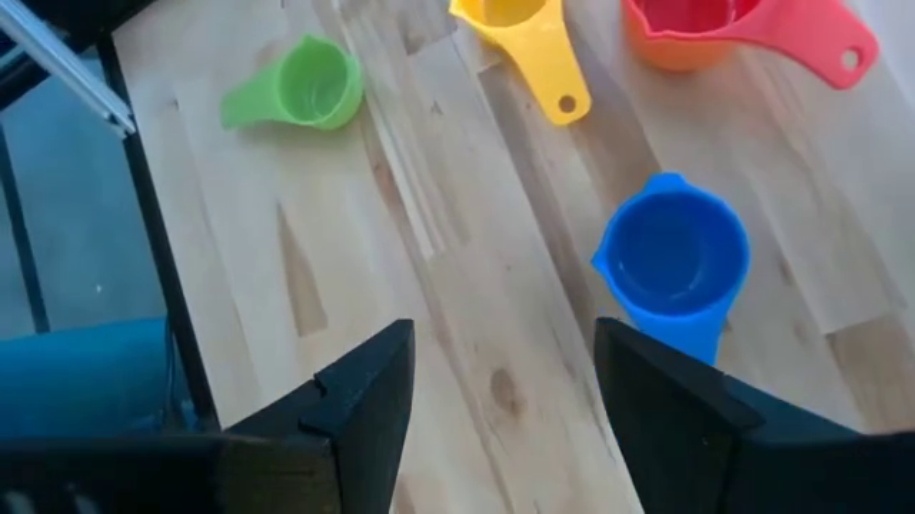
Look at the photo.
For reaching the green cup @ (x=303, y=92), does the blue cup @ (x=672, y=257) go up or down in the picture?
up
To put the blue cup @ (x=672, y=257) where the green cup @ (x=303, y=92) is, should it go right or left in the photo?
left
